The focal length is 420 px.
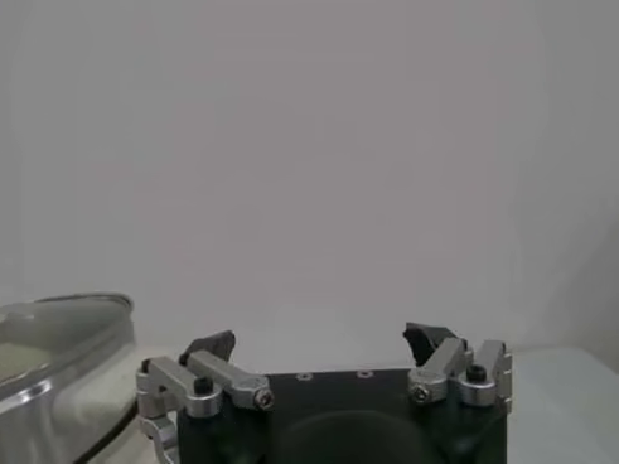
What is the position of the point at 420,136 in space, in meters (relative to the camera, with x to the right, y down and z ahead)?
(0.169, -0.145, 0.642)

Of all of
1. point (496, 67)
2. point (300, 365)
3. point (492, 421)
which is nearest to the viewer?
point (492, 421)

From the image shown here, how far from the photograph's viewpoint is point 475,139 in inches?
25.34

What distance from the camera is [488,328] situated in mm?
692

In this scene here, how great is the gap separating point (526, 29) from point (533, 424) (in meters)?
0.543

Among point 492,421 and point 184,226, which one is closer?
point 492,421

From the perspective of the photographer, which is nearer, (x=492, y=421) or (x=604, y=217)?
(x=492, y=421)

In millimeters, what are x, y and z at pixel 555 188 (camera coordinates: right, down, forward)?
(384, -68, 656)

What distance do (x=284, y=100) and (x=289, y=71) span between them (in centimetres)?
4.3

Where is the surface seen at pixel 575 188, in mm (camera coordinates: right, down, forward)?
(415, -68, 656)

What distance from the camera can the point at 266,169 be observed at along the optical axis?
0.648 meters

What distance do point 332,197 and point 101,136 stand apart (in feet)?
1.219

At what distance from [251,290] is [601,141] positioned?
59.3 centimetres

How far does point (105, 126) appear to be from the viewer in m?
0.634

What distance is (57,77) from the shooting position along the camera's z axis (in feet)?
2.045

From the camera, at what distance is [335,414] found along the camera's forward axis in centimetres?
14.1

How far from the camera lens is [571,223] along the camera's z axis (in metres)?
0.665

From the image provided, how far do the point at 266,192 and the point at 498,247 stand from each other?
1.250 ft

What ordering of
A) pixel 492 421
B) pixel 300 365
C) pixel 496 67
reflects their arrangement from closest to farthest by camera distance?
pixel 492 421 → pixel 496 67 → pixel 300 365

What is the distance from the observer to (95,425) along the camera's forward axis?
0.288 m

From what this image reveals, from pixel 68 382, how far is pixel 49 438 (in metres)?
0.035

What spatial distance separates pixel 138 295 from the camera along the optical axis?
680 mm

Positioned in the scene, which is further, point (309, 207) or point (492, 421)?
point (309, 207)
